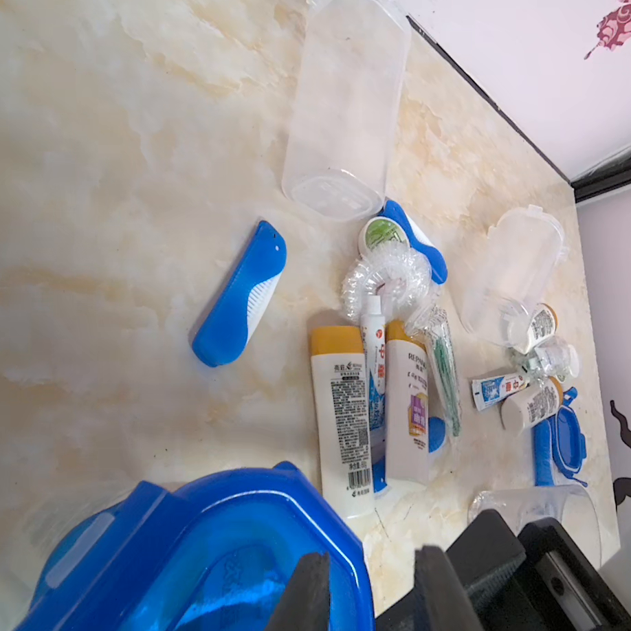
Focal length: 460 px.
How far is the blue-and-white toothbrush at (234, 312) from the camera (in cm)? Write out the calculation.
True span ≈ 9.6 cm
Opposite edges: (203, 363), (282, 236)
Span in the image = √((282 − 203)² + (363 − 236)²) = 150 px
Distance = focal length × true span / span in the image = 460 × 9.6 / 150 = 29.4 cm
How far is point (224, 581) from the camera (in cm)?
11.2
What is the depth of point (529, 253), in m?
0.483
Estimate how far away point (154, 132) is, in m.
0.268
